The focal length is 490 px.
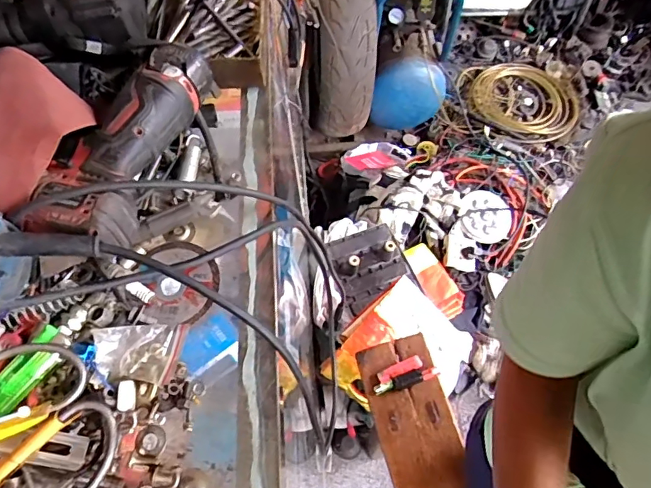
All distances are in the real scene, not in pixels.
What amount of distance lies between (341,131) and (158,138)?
113.3cm

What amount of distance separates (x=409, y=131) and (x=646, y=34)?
41.31 inches

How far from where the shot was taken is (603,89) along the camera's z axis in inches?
68.58

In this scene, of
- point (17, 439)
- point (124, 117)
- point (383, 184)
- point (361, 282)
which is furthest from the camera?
point (383, 184)

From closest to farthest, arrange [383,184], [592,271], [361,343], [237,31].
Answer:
[592,271], [237,31], [361,343], [383,184]

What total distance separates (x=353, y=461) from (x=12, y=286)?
1.06m

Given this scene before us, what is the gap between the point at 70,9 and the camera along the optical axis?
16.48 inches

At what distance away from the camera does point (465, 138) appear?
1639mm

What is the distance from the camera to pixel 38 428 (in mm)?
316

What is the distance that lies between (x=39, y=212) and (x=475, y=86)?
1.68 meters

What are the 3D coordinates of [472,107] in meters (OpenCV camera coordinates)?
(0.509, -0.471, 1.703)

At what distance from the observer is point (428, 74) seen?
1.48 metres

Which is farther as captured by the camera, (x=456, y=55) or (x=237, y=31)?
(x=456, y=55)

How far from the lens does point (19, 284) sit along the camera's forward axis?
0.34 meters

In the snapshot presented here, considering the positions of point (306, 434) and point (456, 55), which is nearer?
point (306, 434)

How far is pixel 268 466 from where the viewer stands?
1.092ft

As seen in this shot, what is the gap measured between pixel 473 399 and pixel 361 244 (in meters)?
0.50

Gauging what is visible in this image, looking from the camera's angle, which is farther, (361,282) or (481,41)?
(481,41)

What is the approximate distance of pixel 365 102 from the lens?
1378 millimetres

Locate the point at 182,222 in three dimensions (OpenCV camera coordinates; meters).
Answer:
(-0.118, -0.018, 0.406)

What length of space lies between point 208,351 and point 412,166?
45.37 inches

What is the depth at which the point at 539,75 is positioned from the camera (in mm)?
1782

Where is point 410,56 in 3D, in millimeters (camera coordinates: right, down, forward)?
(246, -541, 1423)
